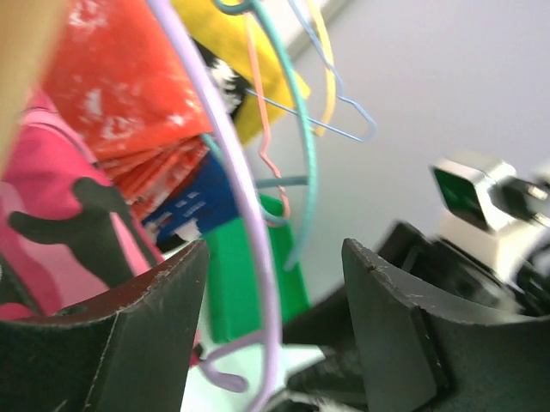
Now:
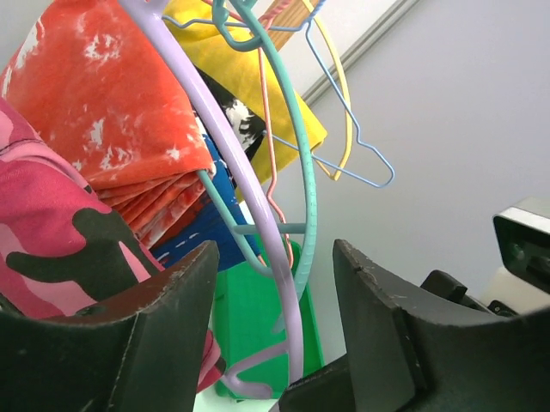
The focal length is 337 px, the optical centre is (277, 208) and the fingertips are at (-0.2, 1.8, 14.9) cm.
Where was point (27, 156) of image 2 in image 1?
[38, 123]
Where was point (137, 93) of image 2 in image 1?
[131, 61]
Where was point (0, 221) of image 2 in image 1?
[8, 181]
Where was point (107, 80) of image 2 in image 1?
[98, 49]
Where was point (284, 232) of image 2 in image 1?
[279, 183]
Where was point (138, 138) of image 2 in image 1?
[139, 106]
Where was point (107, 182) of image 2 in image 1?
[115, 151]
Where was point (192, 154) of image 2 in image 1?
[194, 119]
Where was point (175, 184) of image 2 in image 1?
[179, 148]
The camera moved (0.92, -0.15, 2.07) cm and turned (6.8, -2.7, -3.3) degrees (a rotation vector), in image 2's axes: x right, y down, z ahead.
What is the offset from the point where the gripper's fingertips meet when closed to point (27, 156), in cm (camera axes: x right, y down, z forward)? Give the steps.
In image 1: (38, 123)
Lens distortion: small
Without the rotation = (38, 123) rotated by (-6.8, 2.7, 3.3) degrees = (70, 154)
Parallax in x = 70 - 27 = 43 px
Pixels from centre = 70 - 277 = -207 px
Depth = (focal length × move right - pixels from centre × move ahead) / parallax = (337 × 0.92 - (-207) × 2.07) / 43 = (310.04 - (-428.49)) / 43 = 738.53 / 43 = 17.2 cm
Right of the camera = (x - centre x) × depth / focal length = (27 - 277) × 17.2 / 337 = -12.8 cm
Down from the camera = (y - centre y) × depth / focal length = (156 - 208) × 17.2 / 337 = -2.7 cm
Offset = (right, down, depth) - fingertips = (-12.8, -2.7, 17.2) - (-0.2, 1.8, 14.9) = (-12.6, -4.5, 2.3) cm
Would the fingertips close on that exact spot? no
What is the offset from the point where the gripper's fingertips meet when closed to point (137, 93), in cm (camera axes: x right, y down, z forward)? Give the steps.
In image 1: (131, 61)
Lens distortion: small
Without the rotation = (131, 61) rotated by (-6.8, 2.7, 3.3) degrees = (162, 102)
Parallax in x = 162 - 137 = 25 px
Pixels from centre = 162 - 277 = -115 px
Depth = (focal length × move right - pixels from centre × move ahead) / parallax = (337 × 0.92 - (-115) × 2.07) / 25 = (310.04 - (-238.05)) / 25 = 548.09 / 25 = 21.9 cm
Right of the camera ≈ -9.2 cm
Down from the camera ≈ -7.6 cm
Offset = (right, down, depth) - fingertips = (-9.2, -7.6, 21.9) - (-0.2, 1.8, 14.9) = (-9.0, -9.4, 7.0) cm
Would the fingertips close on that exact spot? no
